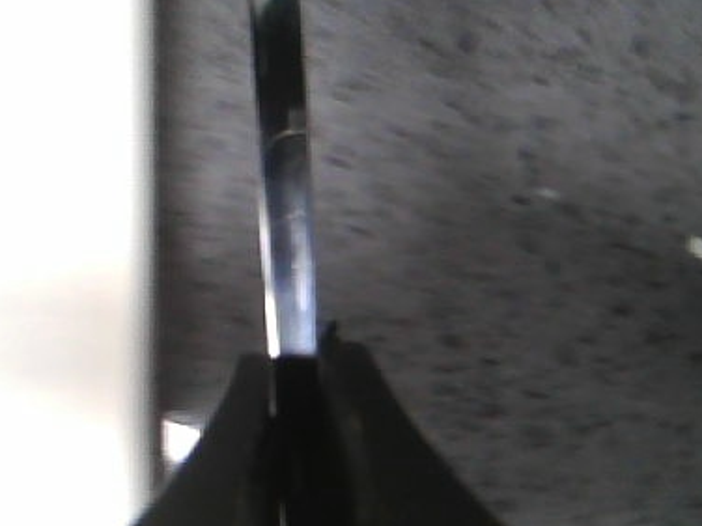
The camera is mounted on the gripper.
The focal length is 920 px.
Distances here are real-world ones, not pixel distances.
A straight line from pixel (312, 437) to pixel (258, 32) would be 0.049 metres long.
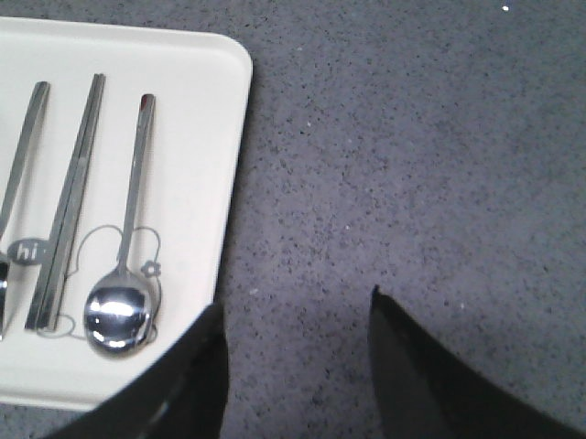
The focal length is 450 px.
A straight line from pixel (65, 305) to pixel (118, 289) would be 0.036 metres long.
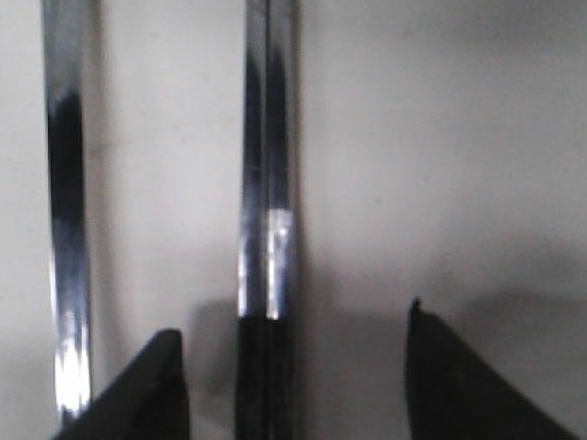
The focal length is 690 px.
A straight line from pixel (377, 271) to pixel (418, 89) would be 0.034 metres long.
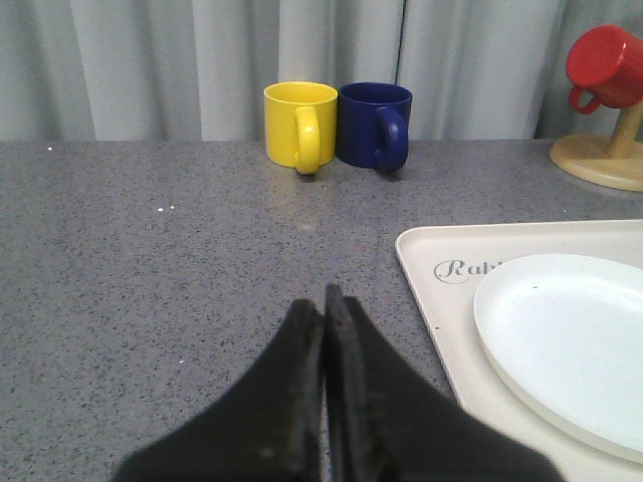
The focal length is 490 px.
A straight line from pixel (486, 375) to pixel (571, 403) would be 0.050 metres long.
